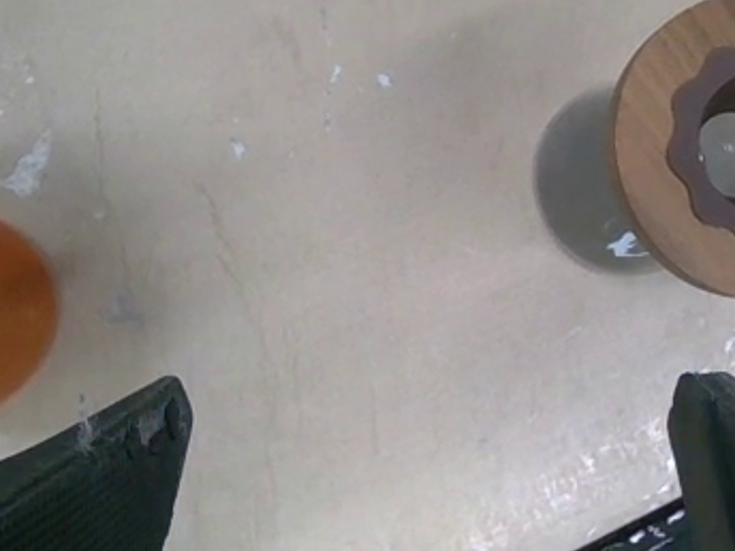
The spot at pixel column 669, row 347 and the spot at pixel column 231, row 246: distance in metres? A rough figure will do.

0.20m

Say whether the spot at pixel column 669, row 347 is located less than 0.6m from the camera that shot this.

yes

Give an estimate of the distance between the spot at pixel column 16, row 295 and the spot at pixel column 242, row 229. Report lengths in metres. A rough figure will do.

0.09m

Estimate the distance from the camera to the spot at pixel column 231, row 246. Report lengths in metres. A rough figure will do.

0.41m

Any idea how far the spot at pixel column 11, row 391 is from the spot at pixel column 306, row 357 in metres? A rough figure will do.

0.12m

